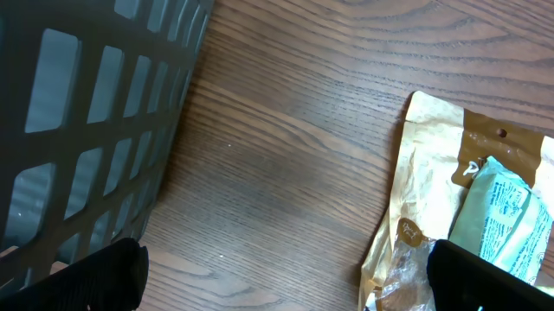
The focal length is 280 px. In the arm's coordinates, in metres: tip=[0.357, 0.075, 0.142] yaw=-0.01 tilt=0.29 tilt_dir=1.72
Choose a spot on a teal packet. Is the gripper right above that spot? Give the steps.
Teal packet: at (503, 225)
Spot straight below the gripper: (284, 166)
Offset right in the image ≈ 0.153 m
Offset up in the image ≈ -0.028 m
Image right, in the arm's axes = (cos(yaw), sin(yaw)) = (cos(-0.01), sin(-0.01)) = (1.000, -0.010)
Image up, in the arm's axes = (-sin(yaw), cos(yaw)) = (0.010, 1.000)
Move = offset right × image right + offset up × image up = 0.153 × (1.000, -0.010) + (-0.028) × (0.010, 1.000) = (0.153, -0.030) m
Goal = tip + move = (0.357, 0.075) + (0.153, -0.030) = (0.510, 0.045) m
Length of the move = √(0.153² + (-0.030)²) = 0.156 m
Lined up (within 0.02 m)? 0.156 ≥ 0.02, so no
